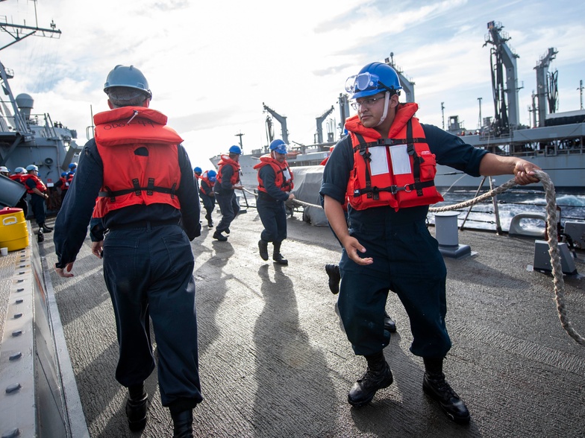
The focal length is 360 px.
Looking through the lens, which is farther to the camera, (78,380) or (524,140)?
(524,140)

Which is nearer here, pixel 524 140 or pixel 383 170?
pixel 383 170

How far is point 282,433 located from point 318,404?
318mm

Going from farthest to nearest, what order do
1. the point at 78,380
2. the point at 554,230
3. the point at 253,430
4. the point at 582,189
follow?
the point at 582,189
the point at 78,380
the point at 253,430
the point at 554,230

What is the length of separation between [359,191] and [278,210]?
3.65m

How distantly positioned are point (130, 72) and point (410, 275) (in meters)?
2.00

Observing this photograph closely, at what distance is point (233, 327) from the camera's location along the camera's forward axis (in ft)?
11.1

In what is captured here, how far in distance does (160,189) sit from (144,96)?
58cm

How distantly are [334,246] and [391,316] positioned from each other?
3.07 m

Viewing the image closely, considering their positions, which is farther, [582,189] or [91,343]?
[582,189]

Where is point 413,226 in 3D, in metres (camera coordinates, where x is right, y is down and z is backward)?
(0.70, 0.04, -2.08)

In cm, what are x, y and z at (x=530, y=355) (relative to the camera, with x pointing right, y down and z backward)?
(172, 99, -259)

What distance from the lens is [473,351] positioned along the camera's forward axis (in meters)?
2.69

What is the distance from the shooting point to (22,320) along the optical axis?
1.89 meters

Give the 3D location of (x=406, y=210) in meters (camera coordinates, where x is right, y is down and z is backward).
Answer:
(0.66, -0.05, -2.09)

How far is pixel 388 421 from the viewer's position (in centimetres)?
202

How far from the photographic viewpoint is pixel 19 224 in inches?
151

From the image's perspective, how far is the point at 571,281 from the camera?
3897mm

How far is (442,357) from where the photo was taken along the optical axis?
82.6 inches

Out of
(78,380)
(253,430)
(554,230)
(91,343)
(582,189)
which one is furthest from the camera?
(582,189)

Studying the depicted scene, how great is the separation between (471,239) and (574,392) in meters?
4.17

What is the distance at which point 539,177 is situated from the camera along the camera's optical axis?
1.66 m

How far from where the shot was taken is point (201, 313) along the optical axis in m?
3.78
